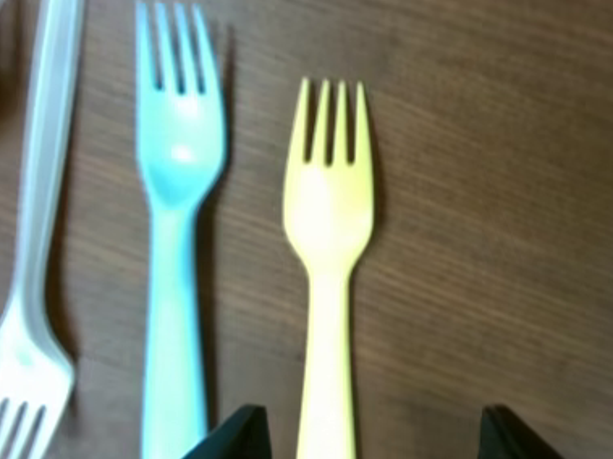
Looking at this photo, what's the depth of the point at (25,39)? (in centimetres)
approx. 16.7 cm

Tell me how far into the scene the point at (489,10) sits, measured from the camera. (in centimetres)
approx. 14.4 cm

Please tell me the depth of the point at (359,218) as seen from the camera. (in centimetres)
approx. 15.4 cm

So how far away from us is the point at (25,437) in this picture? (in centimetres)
approx. 19.3 cm

